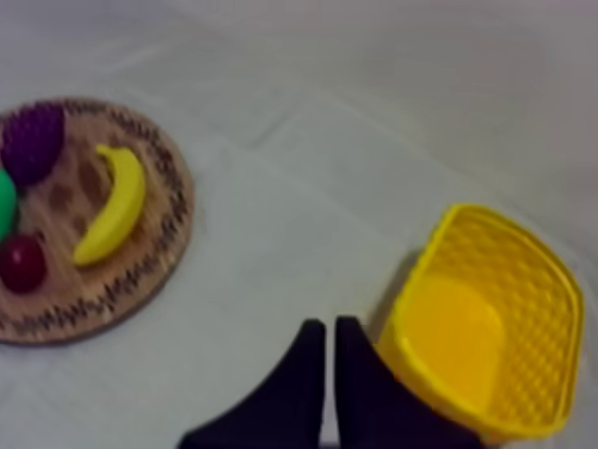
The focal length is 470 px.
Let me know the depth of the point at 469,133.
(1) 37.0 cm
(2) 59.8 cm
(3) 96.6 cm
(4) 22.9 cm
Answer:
(2)
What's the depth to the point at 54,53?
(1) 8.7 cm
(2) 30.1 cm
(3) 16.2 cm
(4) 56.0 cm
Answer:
(4)
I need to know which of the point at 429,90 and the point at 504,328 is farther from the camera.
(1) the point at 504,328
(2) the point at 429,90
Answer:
(2)
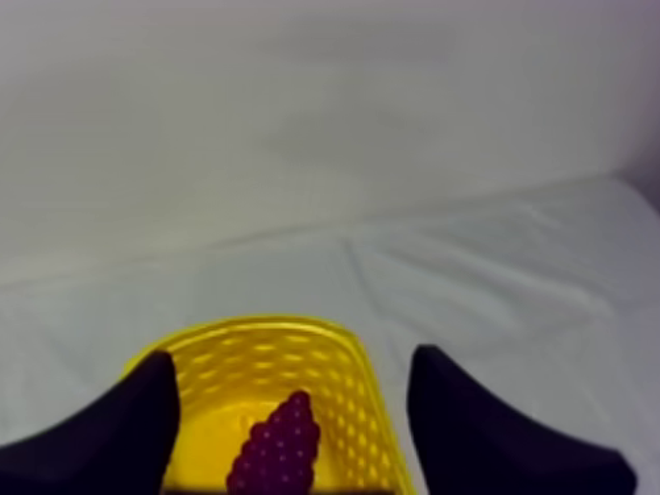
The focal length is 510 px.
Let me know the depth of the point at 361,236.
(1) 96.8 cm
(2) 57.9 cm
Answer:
(2)
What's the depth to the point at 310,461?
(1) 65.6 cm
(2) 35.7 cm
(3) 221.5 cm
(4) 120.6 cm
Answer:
(2)
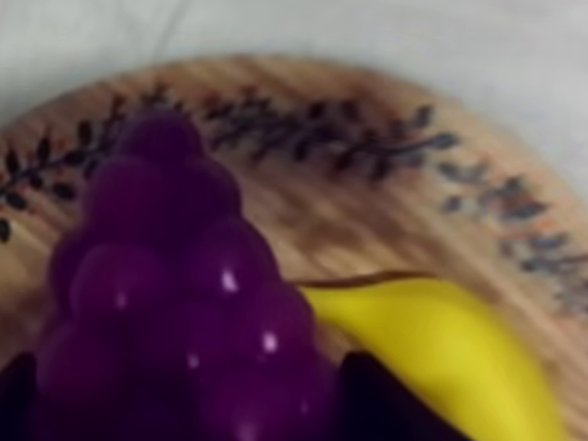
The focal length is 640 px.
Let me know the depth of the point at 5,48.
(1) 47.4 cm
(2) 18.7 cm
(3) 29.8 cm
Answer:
(2)
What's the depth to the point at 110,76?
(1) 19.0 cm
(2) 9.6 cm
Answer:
(1)
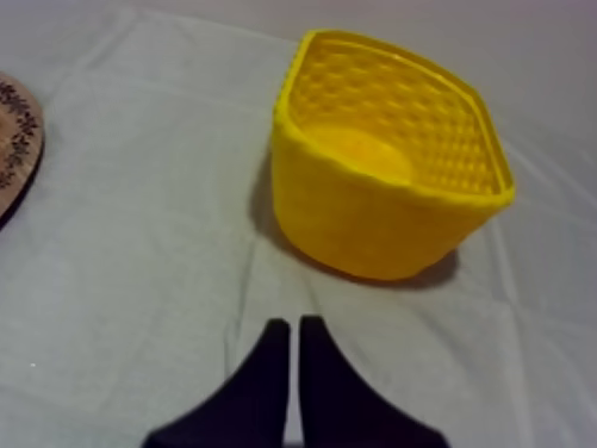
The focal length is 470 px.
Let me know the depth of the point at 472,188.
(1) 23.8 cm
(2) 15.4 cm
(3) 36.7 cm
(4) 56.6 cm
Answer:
(3)
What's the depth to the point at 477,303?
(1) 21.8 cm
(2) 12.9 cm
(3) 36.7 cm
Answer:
(3)
